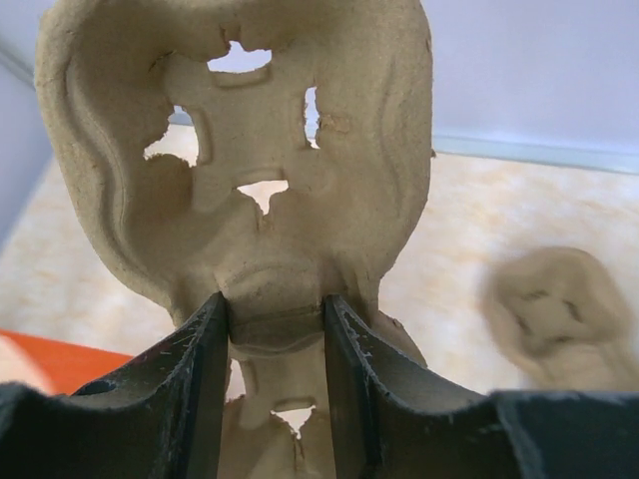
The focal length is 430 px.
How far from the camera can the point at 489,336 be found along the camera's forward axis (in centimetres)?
46.7

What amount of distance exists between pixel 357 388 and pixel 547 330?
38.5 cm

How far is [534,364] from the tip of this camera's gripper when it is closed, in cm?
31.8

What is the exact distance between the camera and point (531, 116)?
49.7cm

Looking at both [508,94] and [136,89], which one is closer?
[136,89]

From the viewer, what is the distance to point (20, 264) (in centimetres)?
74.9

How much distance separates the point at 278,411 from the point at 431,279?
0.38 meters

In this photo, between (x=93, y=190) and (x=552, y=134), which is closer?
(x=93, y=190)

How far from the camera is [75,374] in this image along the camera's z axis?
1.097 feet

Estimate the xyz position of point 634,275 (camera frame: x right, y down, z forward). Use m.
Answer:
(0.315, 0.037, 0.449)

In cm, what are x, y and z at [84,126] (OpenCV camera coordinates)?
(-6.3, -3.1, 11.2)

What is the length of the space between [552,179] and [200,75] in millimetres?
487

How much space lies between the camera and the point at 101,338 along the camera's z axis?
24.68 inches

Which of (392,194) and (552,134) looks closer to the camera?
(392,194)

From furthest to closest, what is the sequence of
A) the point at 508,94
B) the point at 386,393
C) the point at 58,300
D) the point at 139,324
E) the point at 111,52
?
the point at 58,300 > the point at 139,324 > the point at 508,94 > the point at 111,52 > the point at 386,393

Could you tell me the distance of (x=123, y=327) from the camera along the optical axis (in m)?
0.62

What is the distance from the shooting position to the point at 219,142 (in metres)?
0.14

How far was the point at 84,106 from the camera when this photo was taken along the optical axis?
109 millimetres

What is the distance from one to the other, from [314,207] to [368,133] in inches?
1.32

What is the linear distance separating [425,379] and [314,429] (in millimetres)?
91

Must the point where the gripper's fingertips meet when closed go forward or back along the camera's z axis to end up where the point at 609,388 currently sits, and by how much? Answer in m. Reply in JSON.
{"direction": "forward", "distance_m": 0.210}

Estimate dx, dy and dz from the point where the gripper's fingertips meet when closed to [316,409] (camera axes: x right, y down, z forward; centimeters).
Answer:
(1.3, 4.1, 1.1)

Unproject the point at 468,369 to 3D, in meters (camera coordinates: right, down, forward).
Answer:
(0.156, 0.137, 0.462)

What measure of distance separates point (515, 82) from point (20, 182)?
0.91 meters

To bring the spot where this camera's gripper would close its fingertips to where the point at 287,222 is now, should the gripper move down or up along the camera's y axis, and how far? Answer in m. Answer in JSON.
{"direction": "up", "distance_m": 0.027}

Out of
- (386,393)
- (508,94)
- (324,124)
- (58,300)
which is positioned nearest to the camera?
(386,393)

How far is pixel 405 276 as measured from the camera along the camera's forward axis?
1.708 feet
